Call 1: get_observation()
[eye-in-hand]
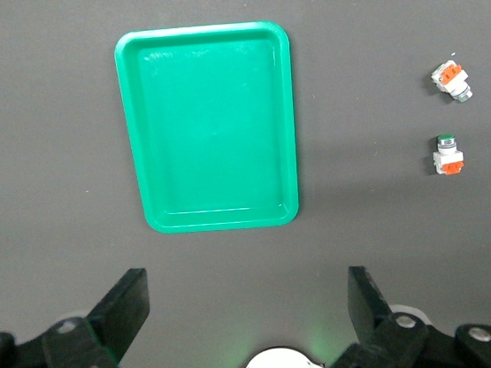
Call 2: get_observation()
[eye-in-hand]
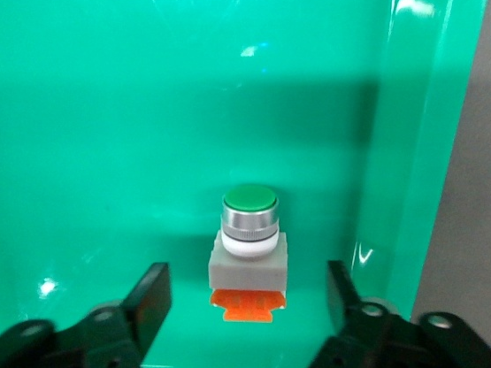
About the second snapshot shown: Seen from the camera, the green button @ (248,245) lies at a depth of 0.16 m.
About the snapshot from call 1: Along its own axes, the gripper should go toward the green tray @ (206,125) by 0.10 m left and 0.08 m up.
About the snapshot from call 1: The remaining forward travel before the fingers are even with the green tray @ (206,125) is 0.42 m.
